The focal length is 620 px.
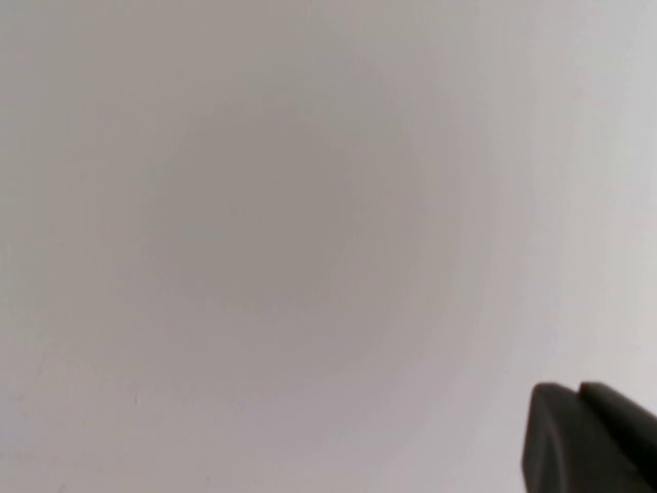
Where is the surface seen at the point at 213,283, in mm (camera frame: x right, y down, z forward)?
(-78, 16, 427)

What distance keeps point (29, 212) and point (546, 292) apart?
1.161 feet

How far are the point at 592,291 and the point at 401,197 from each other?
14.3cm

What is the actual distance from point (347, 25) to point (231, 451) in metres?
0.299

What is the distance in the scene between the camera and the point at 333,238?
42.1cm

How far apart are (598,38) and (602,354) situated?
0.208 m

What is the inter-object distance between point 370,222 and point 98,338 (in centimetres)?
20.4

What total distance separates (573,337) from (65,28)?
39.5 cm

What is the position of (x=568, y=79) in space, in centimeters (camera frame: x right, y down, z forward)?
(15.7, -11.7, 40.9)

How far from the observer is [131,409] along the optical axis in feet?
1.435

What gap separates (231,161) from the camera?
0.418 metres

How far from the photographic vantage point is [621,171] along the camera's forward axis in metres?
0.414

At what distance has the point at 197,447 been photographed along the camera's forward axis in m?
0.438

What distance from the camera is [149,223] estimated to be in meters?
0.424

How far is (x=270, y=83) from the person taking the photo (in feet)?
1.353

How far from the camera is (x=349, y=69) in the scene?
0.410 metres

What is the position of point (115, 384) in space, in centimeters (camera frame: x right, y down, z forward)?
(-14.7, 8.7, 43.6)

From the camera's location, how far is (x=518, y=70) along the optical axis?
0.409 m
